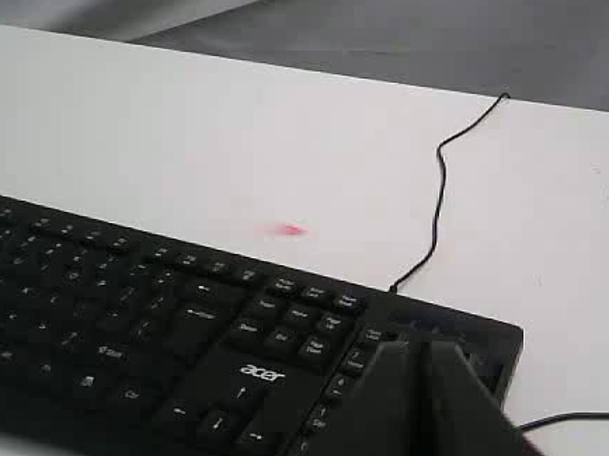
L/R offset to the keyboard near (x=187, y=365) from the tips, in m? From here, 0.106 m to the left.
The acer logo, left or right of the fingertips, and how much, in m? Looks like 0.075 m to the left.
Looking down the gripper's axis, how far ahead of the tips is the keyboard, in m? 0.192 m or so.
